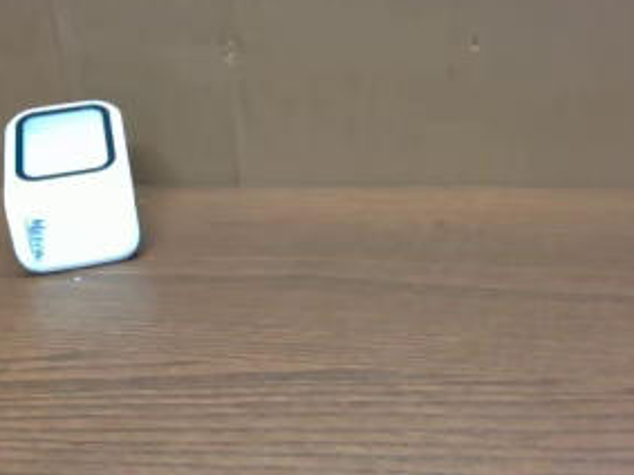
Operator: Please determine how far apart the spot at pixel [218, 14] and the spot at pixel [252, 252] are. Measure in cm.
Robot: approx. 19.8 cm
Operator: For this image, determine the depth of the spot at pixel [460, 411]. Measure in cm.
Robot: approx. 36.8 cm
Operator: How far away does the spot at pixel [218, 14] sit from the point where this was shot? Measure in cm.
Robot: approx. 58.2 cm
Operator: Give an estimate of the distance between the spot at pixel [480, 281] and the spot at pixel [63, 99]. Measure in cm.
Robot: approx. 39.4 cm
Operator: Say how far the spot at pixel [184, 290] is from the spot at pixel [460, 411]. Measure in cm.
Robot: approx. 20.4 cm
